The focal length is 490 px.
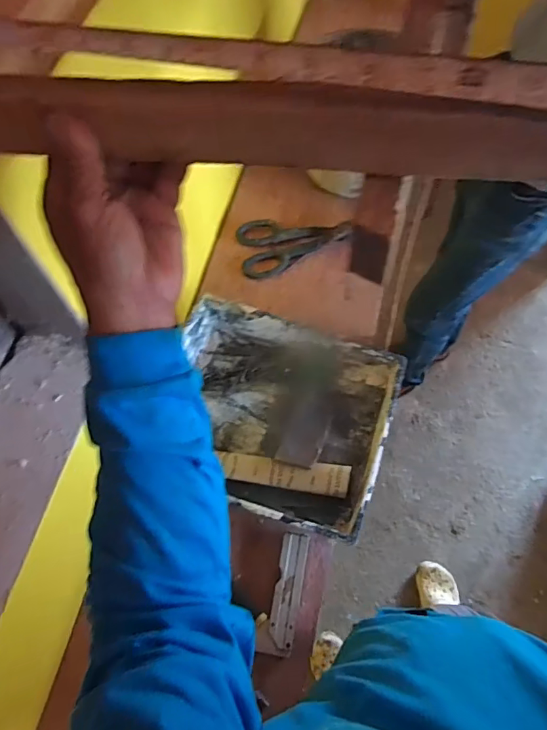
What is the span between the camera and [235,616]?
0.330 m

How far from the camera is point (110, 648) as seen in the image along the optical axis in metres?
0.300

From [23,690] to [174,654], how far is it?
289 mm

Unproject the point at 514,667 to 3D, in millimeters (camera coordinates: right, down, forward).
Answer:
(169, 213, 322)

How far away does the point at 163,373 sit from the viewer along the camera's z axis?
0.322 m

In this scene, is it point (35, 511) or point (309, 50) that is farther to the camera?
point (35, 511)

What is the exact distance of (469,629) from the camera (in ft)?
1.274

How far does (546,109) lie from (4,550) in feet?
1.844

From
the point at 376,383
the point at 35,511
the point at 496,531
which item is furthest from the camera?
the point at 496,531

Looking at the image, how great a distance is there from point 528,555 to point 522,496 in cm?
18.9

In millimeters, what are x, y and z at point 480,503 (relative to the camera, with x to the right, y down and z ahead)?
(611, 408, 1387)

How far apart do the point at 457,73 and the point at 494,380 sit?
1451 mm

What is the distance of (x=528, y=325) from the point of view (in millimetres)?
1648

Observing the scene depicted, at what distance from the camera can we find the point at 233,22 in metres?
0.792

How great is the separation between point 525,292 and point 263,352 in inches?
51.41

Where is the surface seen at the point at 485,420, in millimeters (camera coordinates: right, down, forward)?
(665, 176, 1493)

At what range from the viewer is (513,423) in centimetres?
148.6

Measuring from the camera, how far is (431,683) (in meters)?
0.317

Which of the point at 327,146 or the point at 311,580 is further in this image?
the point at 311,580

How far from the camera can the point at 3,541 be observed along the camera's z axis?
0.495m

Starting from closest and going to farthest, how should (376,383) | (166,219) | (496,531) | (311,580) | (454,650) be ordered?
(166,219), (454,650), (311,580), (376,383), (496,531)

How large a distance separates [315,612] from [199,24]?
0.803m

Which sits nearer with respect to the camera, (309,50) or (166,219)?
(309,50)
